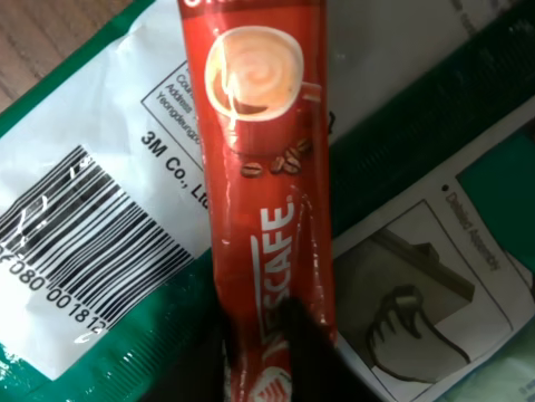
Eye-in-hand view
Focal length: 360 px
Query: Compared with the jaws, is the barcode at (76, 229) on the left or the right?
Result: Left
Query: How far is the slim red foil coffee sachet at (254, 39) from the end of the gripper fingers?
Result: About 70 mm
